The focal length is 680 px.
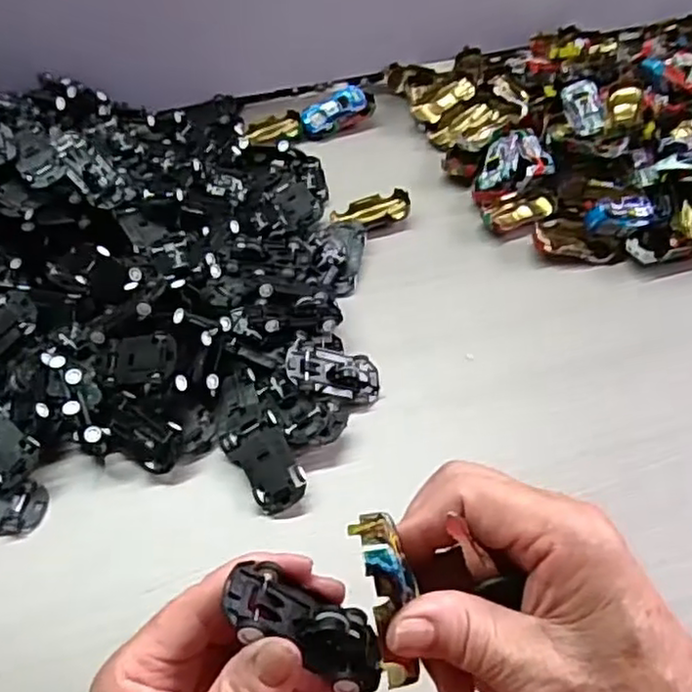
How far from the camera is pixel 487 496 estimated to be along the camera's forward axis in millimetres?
227

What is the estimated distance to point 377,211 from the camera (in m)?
0.539

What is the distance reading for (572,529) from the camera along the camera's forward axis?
21.4cm

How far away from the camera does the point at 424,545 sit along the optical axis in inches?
9.19

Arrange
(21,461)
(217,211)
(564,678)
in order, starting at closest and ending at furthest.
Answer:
1. (564,678)
2. (21,461)
3. (217,211)

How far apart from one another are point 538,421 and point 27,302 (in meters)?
0.347

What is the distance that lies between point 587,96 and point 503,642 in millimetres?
468

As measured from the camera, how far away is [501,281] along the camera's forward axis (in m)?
0.500

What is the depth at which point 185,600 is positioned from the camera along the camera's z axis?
0.817 feet

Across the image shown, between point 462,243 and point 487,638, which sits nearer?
point 487,638

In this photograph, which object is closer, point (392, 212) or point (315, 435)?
point (315, 435)

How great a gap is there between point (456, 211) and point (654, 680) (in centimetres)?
39.9

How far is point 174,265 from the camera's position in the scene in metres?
0.452

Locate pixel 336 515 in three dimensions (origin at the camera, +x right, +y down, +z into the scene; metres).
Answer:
(-0.005, 0.098, 0.394)

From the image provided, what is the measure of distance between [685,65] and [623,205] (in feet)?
0.665

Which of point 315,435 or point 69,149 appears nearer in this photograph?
point 315,435

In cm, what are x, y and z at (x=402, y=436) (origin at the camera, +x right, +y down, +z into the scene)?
(3.5, 5.6, 42.5)

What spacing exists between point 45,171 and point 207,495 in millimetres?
254

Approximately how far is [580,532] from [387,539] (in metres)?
0.060

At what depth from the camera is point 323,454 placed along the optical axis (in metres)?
0.413

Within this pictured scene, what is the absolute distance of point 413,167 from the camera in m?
0.584

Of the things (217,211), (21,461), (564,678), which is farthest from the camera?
(217,211)

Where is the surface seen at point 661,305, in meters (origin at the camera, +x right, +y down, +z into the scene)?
(0.224, -0.029, 0.485)
